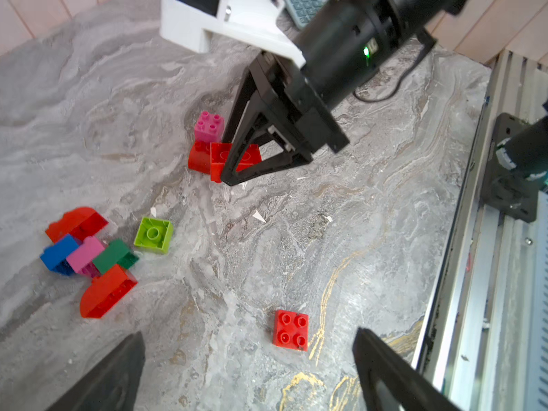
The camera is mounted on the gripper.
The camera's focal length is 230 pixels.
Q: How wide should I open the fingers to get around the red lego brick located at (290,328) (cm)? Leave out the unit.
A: 3.4
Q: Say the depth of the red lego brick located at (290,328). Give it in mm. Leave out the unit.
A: 229
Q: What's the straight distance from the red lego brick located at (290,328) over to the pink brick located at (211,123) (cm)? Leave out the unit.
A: 24.4
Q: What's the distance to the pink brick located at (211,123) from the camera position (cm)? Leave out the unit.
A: 29.8
